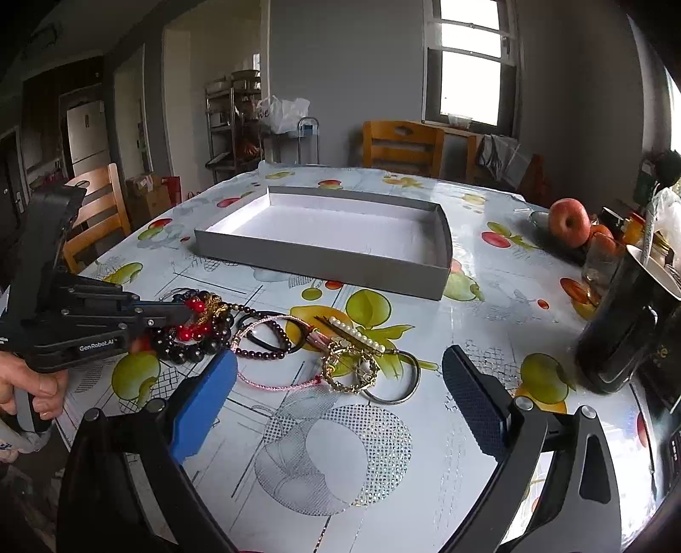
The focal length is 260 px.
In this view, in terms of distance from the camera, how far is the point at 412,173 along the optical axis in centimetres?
127.1

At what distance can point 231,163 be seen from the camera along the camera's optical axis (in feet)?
7.64

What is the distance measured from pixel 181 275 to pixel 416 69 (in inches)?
57.30

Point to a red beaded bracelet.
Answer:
(191, 329)

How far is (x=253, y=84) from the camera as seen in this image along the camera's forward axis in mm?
2128

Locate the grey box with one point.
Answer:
[323,259]

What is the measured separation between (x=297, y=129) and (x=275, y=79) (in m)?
0.49

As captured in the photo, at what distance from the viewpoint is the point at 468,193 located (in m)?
0.56

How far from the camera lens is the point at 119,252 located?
0.34 m

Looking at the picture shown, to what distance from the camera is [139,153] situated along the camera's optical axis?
7.688 feet

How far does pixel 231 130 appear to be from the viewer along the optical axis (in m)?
2.11

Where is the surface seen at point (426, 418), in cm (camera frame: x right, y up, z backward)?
(5.8, -9.1, -14.6)

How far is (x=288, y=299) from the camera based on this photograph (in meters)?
0.25

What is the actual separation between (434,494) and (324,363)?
0.375 feet

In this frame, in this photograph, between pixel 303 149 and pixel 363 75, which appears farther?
pixel 303 149

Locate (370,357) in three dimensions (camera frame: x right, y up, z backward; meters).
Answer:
(0.024, -0.057, -0.183)

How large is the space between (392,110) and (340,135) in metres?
0.33

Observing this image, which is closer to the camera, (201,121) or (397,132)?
(397,132)

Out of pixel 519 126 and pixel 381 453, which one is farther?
pixel 519 126
